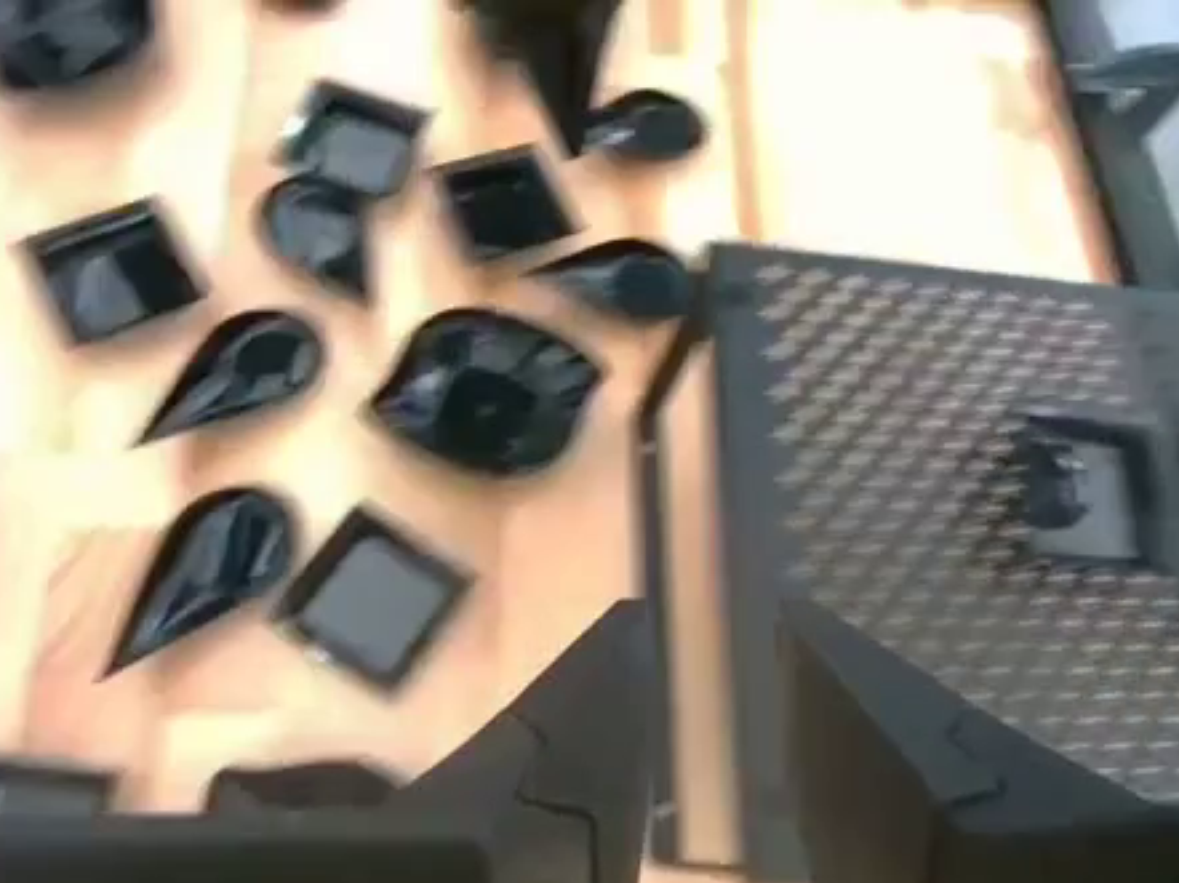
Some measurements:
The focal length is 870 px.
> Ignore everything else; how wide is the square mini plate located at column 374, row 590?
About 6.1 cm.
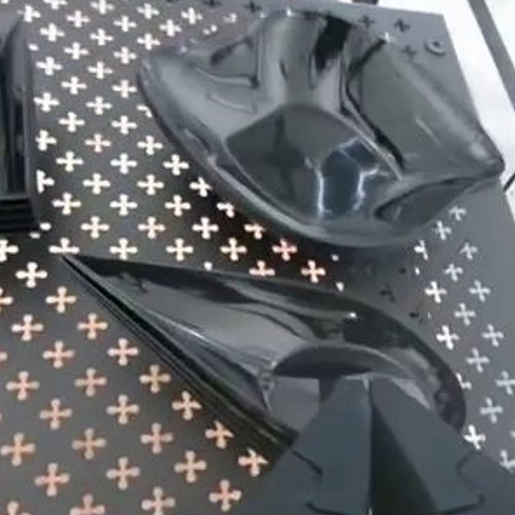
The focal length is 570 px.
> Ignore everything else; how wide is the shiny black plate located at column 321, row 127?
About 9.4 cm.
